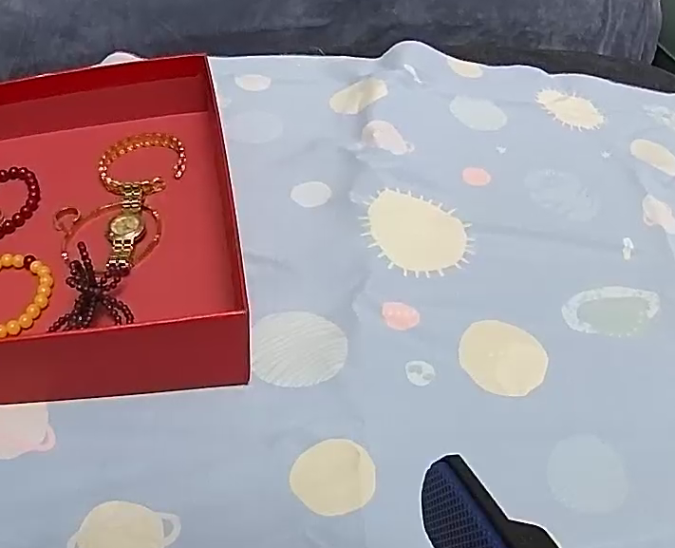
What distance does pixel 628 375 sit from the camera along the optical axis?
0.283 metres

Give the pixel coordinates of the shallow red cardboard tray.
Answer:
(31, 384)

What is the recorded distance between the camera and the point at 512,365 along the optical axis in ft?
0.926

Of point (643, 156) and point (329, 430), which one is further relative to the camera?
point (643, 156)

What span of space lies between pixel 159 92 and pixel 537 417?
0.323 meters

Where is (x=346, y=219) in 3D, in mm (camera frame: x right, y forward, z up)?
(5, 339, 31)

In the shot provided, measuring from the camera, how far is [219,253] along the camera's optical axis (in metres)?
0.316

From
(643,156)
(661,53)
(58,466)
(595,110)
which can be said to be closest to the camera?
(58,466)

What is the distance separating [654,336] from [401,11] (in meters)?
0.760

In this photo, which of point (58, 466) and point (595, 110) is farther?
point (595, 110)

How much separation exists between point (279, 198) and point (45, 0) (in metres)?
0.687

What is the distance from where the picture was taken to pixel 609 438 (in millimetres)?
256

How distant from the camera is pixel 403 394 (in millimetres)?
265

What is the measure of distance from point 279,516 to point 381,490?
1.69 inches

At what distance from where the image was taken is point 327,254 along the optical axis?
32.1 cm

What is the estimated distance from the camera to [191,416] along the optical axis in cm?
24.6

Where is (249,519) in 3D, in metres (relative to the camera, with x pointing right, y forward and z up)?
(-0.031, 0.216, -0.096)

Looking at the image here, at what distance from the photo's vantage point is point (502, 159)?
404 millimetres
